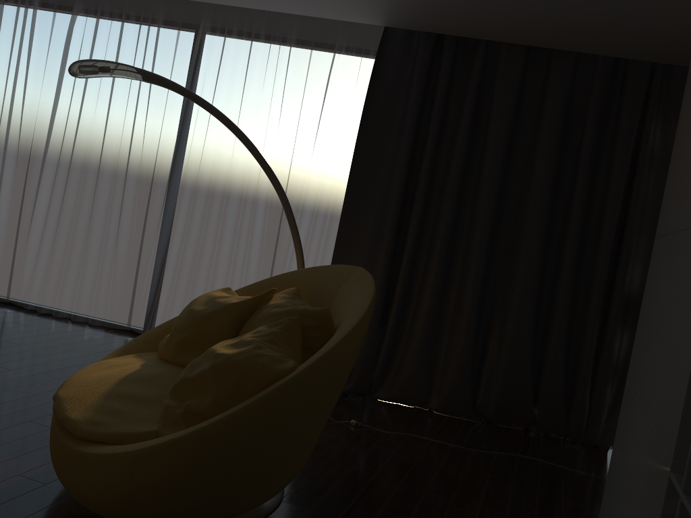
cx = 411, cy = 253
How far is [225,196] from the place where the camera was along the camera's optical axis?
182 inches

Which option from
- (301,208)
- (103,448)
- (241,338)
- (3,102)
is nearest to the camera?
(103,448)

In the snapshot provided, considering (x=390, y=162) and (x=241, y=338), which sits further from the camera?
(x=390, y=162)

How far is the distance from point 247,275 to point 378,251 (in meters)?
1.17

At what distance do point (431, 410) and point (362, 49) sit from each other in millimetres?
2700

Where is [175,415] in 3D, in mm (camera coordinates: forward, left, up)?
(1958, 778, -535)

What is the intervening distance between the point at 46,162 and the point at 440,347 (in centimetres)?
348

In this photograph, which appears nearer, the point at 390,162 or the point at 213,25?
the point at 390,162

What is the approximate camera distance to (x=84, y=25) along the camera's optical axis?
479 cm

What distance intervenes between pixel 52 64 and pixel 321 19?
88.5 inches

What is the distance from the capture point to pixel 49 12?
4794mm

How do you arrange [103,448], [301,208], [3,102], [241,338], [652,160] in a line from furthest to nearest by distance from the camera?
[3,102]
[301,208]
[652,160]
[241,338]
[103,448]

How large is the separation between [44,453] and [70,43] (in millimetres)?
3542

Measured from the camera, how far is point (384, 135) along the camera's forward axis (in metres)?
4.06

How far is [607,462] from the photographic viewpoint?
3.78m

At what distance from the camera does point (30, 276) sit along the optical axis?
4.85 m

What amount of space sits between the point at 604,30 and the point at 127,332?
13.4 feet

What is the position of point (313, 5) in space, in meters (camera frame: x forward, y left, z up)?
(3.74, 0.61, 1.56)

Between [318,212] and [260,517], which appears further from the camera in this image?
[318,212]

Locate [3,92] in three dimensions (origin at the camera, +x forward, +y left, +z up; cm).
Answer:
(490, 336, 133)

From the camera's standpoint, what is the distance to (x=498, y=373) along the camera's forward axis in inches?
157

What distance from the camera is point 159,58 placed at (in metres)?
4.66

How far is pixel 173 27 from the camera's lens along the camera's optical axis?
15.2 ft
